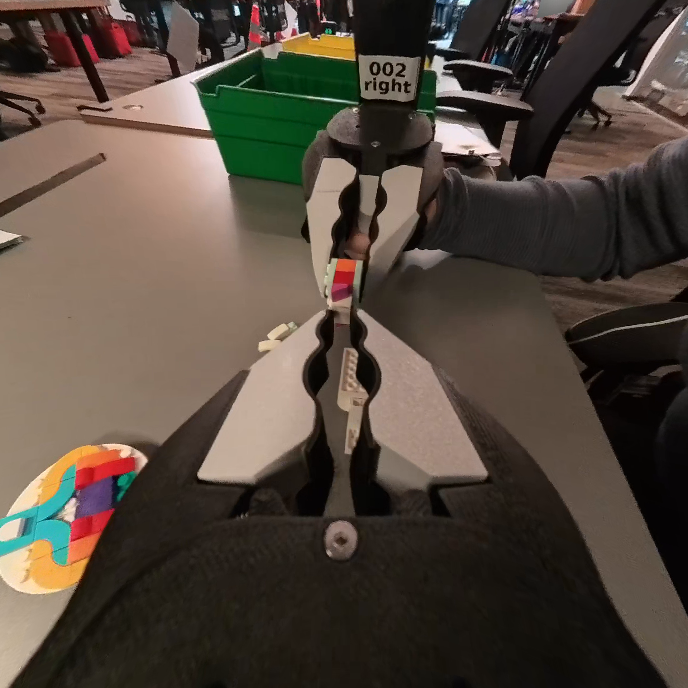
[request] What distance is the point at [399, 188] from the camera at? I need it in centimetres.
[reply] 17.8 cm.
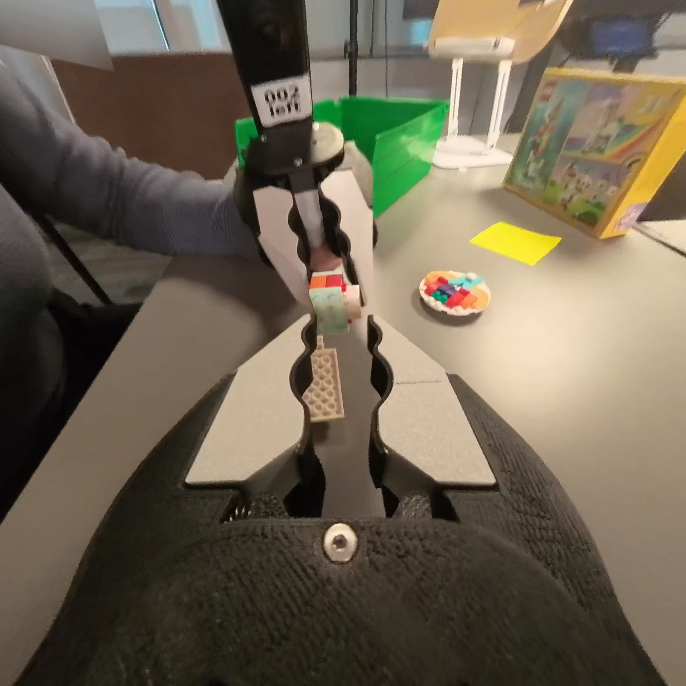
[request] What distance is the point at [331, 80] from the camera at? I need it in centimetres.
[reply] 231.6 cm.
